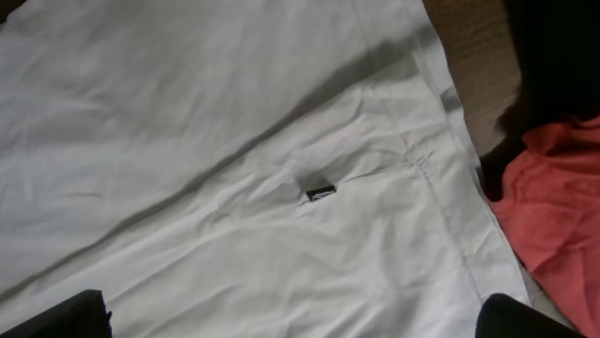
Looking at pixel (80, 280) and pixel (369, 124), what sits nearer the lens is pixel (369, 124).
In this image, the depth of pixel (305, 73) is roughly 0.220 m.
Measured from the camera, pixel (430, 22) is 0.209 m away.
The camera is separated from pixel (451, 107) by 0.222 m.
